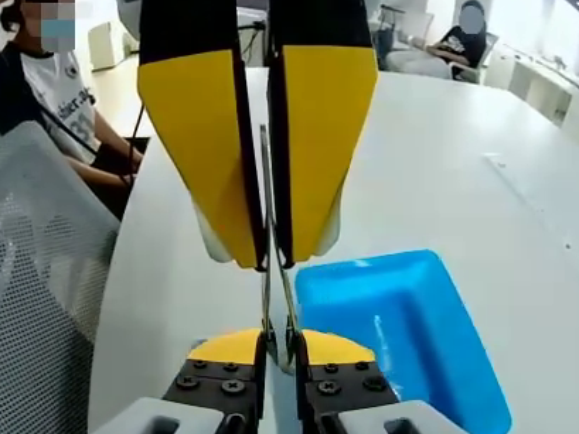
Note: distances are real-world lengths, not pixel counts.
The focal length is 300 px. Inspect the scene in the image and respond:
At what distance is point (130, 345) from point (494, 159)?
60.4 centimetres

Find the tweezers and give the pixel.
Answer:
(265, 207)

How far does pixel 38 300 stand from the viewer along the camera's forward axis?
182mm

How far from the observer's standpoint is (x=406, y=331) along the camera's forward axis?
22.9 centimetres

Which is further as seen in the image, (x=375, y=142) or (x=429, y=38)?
(x=429, y=38)

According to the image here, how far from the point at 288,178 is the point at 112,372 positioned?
230 millimetres

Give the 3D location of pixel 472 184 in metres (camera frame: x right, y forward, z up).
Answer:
(0.276, 0.391, 0.045)

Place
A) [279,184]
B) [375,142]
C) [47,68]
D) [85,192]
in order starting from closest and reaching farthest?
[279,184] → [85,192] → [375,142] → [47,68]

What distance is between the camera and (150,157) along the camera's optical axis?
0.399m

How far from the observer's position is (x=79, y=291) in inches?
9.11

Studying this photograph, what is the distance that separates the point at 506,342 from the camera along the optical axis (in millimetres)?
213

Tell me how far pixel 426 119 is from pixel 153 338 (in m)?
0.590

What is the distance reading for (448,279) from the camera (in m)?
0.208

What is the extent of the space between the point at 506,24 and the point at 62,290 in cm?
488.0

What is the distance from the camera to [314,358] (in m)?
0.087

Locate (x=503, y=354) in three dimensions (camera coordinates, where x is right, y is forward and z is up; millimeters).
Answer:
(199, 206, -132)

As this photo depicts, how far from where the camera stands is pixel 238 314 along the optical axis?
240mm

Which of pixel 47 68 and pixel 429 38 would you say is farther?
pixel 429 38
